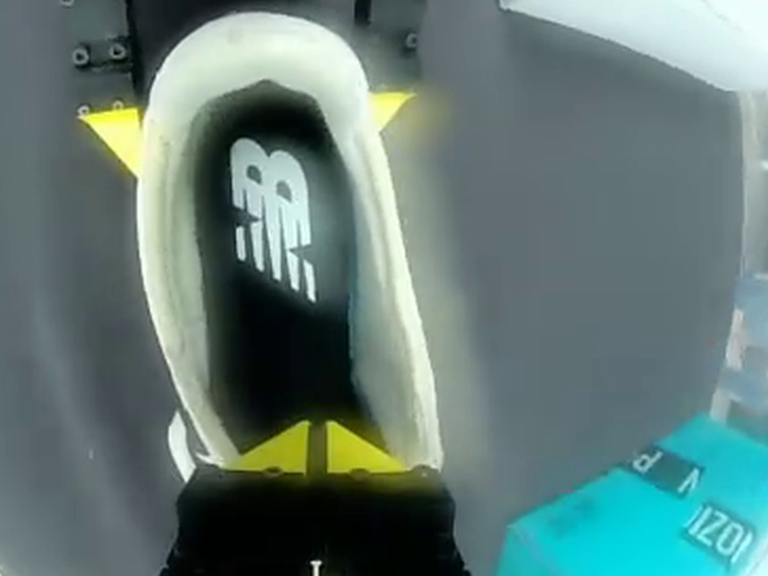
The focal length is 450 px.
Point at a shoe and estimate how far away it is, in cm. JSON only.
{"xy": [269, 237], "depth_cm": 16.2}
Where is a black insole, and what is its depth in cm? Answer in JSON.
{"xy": [275, 193], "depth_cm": 15.7}
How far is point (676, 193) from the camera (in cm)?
26.8
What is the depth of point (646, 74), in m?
0.241
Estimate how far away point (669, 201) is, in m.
0.267
